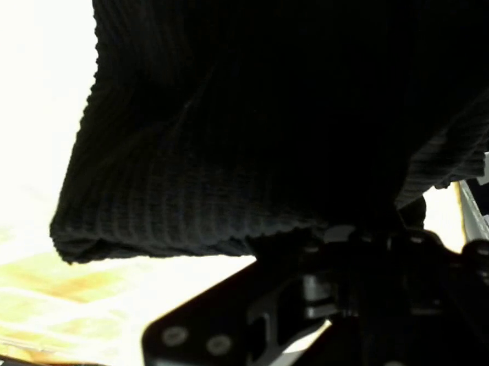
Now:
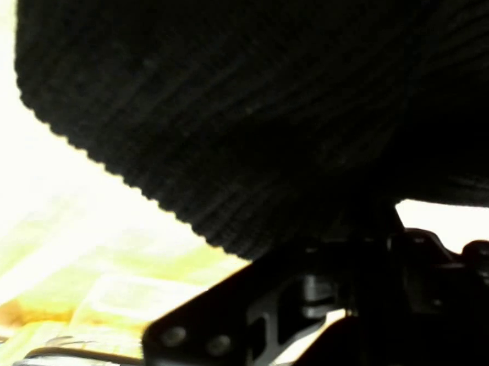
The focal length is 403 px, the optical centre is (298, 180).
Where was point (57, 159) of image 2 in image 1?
[12, 207]
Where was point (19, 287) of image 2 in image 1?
out of view
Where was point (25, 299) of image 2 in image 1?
out of view
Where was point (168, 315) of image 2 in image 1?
on the gripper
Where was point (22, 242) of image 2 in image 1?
out of view
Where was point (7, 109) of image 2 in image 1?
out of view
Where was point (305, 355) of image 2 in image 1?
on the gripper
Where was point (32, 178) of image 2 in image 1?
out of view
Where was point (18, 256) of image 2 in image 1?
out of view
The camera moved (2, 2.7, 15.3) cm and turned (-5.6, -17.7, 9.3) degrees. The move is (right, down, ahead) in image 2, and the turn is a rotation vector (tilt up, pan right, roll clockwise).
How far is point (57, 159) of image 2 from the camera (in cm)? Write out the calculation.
In image 1: (12, 207)
Lens distortion: small
With the camera's turn undone = (12, 207) rotated by (5.6, 17.7, -9.3) degrees = (174, 196)
Parallax in x = 174 - 57 = 117 px
Pixels from centre = 174 - 298 = -124 px
Depth = (focal length * move right - pixels from centre * move ahead) / parallax = (403 * 2 - (-124) * 15.3) / 117 = (806 - (-1897.2)) / 117 = 2703.2 / 117 = 23.1 cm
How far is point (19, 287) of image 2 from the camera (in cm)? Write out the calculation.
In image 1: out of view, so can't triangulate
Estimated depth ≈ 37.8 cm
